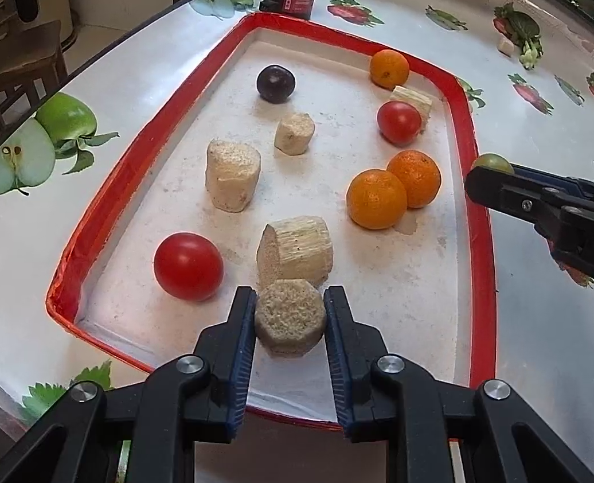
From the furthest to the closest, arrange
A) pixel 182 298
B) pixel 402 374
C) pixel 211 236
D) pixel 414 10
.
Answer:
pixel 414 10
pixel 211 236
pixel 182 298
pixel 402 374

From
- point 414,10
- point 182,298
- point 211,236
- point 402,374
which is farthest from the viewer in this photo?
point 414,10

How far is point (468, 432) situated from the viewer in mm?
67

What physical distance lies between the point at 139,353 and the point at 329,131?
18.8 centimetres

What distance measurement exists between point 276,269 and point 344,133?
0.135m

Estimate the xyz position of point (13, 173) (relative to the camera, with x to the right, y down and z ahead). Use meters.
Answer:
(-0.174, -0.037, 0.162)

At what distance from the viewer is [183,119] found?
0.218 meters

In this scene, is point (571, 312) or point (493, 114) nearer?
point (571, 312)

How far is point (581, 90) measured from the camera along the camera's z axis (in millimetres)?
474

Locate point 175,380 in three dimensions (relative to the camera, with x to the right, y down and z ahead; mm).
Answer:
(-27, 32, 73)

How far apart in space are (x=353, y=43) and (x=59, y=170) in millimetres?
260

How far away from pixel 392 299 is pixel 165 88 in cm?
21.6

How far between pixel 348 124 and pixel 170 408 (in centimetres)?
23.1

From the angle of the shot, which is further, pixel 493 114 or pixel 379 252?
pixel 493 114

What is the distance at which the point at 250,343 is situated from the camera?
0.100 metres

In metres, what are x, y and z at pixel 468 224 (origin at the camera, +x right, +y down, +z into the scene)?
(0.112, -0.009, 0.211)

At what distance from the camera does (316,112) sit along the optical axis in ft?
0.821

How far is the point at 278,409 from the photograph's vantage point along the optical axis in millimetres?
147

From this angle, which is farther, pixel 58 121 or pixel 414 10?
pixel 414 10

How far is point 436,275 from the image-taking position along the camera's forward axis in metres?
0.199

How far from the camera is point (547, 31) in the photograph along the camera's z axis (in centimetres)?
47.3

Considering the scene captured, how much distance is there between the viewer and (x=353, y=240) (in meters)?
0.200
